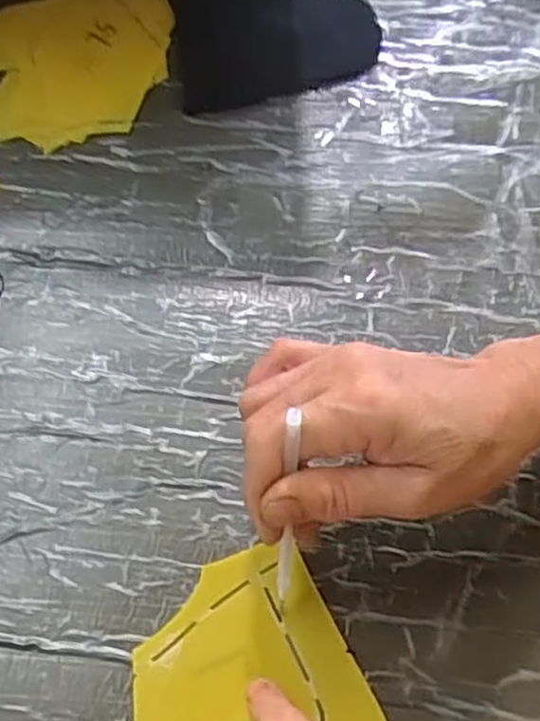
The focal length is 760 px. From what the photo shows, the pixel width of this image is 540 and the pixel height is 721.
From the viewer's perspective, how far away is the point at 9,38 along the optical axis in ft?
1.590

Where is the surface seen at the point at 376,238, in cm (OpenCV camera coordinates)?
(5.8, -6.5, 42.7)

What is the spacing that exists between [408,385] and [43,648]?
194mm

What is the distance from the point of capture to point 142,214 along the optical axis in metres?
0.431

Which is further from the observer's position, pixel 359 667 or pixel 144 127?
pixel 144 127

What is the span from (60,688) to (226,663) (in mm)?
73

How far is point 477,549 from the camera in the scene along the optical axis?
34.1cm

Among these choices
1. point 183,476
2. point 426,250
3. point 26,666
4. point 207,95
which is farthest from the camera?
point 207,95

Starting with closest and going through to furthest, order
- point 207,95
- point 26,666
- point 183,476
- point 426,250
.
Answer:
point 26,666
point 183,476
point 426,250
point 207,95

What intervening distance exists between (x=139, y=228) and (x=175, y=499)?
159 mm

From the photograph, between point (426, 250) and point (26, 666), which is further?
point (426, 250)

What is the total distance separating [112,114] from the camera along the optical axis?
0.461 meters

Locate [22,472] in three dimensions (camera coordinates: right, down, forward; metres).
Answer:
(-0.120, 0.054, 0.358)

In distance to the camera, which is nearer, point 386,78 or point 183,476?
point 183,476

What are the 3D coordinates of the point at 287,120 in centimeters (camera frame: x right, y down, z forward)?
(1.0, -14.1, 47.0)

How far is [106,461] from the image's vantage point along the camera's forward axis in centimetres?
36.3

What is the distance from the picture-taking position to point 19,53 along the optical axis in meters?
0.481

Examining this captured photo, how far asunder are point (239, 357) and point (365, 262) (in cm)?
8.9

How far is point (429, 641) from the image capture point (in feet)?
1.057

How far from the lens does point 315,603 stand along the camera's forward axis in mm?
327

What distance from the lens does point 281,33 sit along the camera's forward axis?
49.6 centimetres

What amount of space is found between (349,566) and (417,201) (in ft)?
0.694

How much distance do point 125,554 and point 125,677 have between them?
55 millimetres
